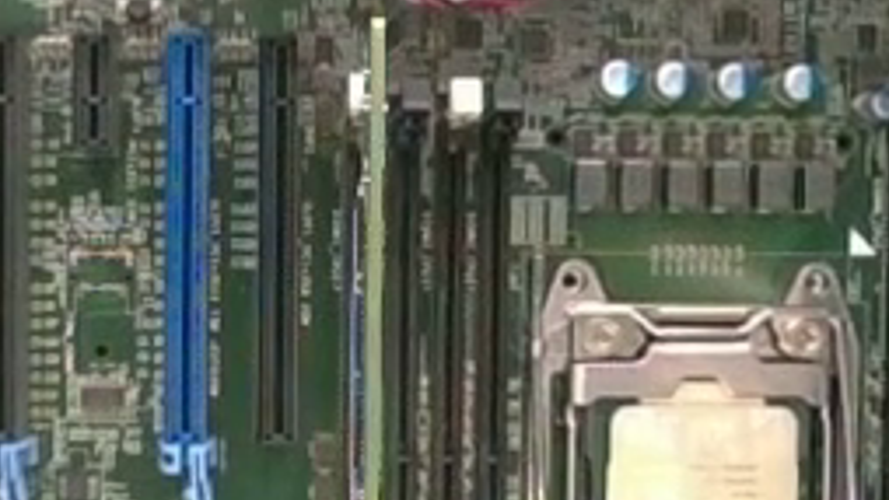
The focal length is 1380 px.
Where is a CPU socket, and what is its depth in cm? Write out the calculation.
Position in the image: (694, 470)
Opposite edges: (526, 484), (855, 480)
Size in pixels = √((855 − 526)² + (484 − 480)²) = 329 px
Physical size ≈ 7.5 cm
Distance = focal length × physical size / size in pixels = 1380 × 7.5 / 329 = 31.5 cm
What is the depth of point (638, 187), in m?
0.310
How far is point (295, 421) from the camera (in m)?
0.311
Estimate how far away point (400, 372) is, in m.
0.312
